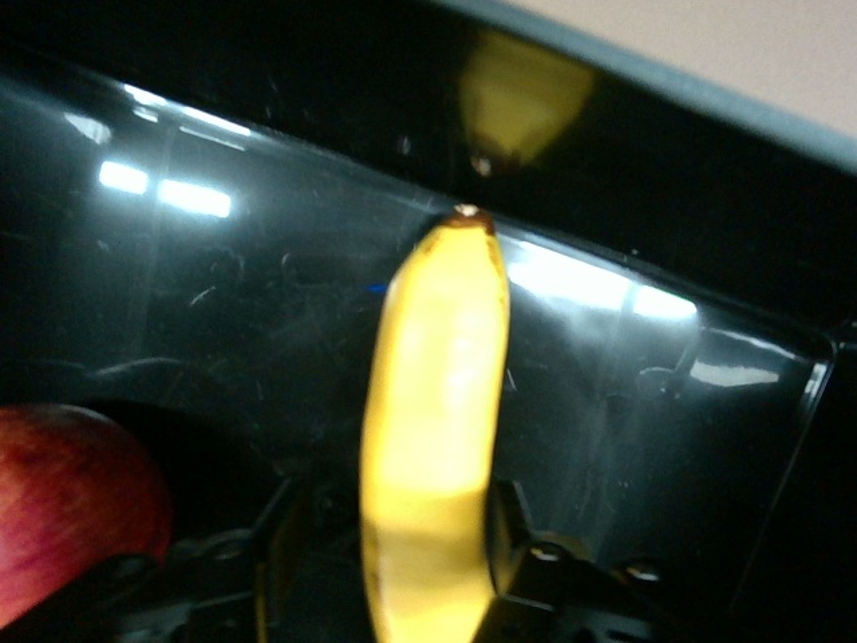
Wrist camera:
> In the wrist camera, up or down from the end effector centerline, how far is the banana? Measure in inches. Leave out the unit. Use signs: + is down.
-1.8
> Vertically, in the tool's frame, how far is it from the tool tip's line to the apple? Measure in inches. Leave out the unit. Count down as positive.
-1.1
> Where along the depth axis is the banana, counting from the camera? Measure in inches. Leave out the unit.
5.1
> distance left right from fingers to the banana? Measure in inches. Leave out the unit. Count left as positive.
-0.4
